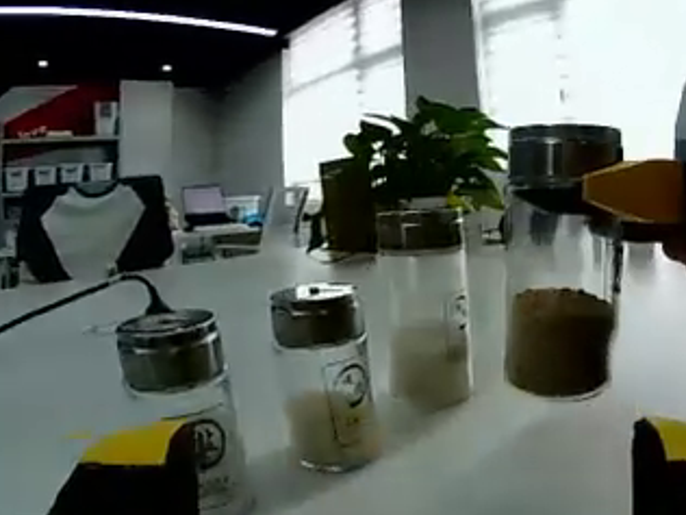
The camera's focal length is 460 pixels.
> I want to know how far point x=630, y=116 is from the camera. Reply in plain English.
Measured from the camera, point x=630, y=116 is 1908 millimetres away.
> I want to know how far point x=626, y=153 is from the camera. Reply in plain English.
Measured from the camera, point x=626, y=153 is 1959 millimetres away.
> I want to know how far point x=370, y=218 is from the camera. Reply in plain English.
Measured from the camera, point x=370, y=218 is 1155 millimetres away.
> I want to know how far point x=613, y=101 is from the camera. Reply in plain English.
Measured from the camera, point x=613, y=101 is 1972 millimetres away.
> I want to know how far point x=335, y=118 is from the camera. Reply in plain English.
Measured from the camera, point x=335, y=118 is 3795 millimetres away.
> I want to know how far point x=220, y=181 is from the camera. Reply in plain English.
Measured from the camera, point x=220, y=181 is 5385 millimetres away.
